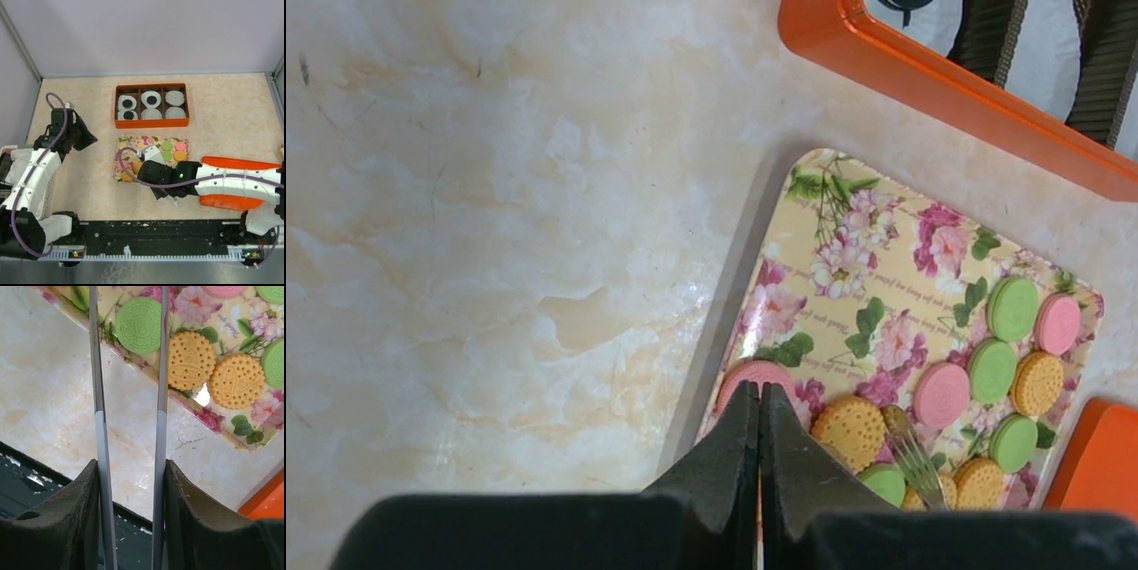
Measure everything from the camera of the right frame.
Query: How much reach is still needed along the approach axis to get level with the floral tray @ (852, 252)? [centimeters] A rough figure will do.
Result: Approximately 15 cm.
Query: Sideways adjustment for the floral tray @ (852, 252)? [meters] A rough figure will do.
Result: Roughly 0.05 m to the right for the floral tray @ (852, 252).
